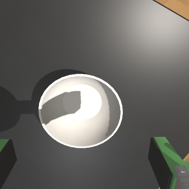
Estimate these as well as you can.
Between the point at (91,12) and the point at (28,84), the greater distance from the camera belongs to the point at (28,84).
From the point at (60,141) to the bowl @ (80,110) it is 60 mm.
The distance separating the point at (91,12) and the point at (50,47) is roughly 76 mm.
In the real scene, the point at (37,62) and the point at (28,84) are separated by 41 mm, point to point.
